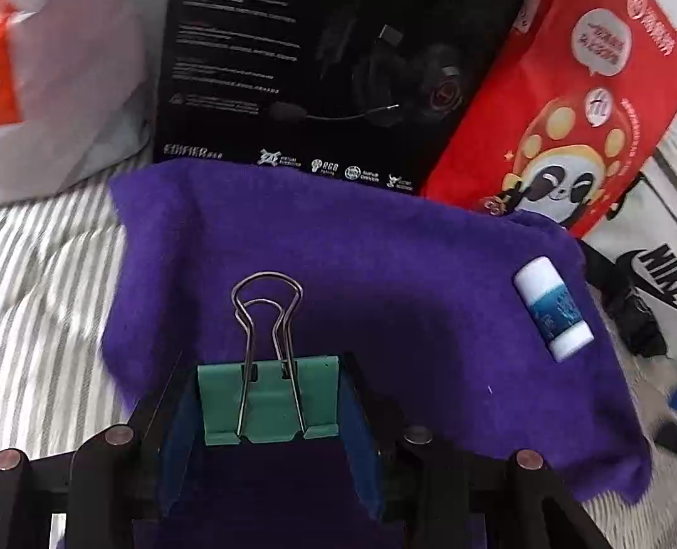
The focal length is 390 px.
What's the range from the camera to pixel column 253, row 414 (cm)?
~10.4 centimeters
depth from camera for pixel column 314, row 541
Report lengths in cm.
~13.5 centimeters
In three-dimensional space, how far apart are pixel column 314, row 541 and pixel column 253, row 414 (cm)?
~8.1 centimeters
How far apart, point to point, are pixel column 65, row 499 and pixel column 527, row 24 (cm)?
~30.5 centimeters
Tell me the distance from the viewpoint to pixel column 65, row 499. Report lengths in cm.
~5.3 centimeters
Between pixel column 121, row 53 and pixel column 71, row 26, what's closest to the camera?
Pixel column 71, row 26
